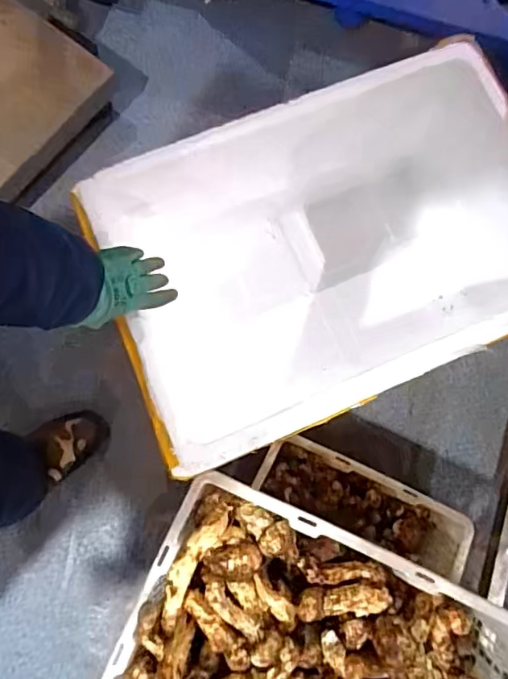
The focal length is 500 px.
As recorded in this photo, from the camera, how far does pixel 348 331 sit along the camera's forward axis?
3.083 ft

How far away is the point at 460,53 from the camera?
2.254 ft

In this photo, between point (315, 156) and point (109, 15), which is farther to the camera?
point (109, 15)

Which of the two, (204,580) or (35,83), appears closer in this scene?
(204,580)

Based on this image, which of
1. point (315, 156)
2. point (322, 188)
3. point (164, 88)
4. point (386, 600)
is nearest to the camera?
point (386, 600)

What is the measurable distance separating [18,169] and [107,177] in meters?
0.400

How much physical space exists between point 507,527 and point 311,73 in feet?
3.111

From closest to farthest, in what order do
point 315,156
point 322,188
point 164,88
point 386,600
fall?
point 386,600
point 315,156
point 322,188
point 164,88

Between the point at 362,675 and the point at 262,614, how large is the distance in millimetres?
144

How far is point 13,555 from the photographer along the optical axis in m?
0.960

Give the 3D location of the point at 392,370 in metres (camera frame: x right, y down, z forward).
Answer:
(0.181, 0.038, 0.642)

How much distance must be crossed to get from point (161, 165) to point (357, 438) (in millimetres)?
583

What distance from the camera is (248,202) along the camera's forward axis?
3.020ft

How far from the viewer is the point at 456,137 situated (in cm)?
75.3

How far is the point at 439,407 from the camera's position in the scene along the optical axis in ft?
3.153

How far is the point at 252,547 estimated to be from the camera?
66.5cm

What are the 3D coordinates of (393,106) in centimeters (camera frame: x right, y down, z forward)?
(21.2, -35.4, 71.0)

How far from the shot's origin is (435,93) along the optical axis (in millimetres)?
691

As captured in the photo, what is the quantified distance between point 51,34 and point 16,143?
0.717 ft

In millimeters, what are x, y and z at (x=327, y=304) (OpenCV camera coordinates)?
(145, -71, 957)

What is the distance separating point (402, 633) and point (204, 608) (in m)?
0.243

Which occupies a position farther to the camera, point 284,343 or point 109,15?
point 109,15

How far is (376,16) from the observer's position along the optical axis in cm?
97.8
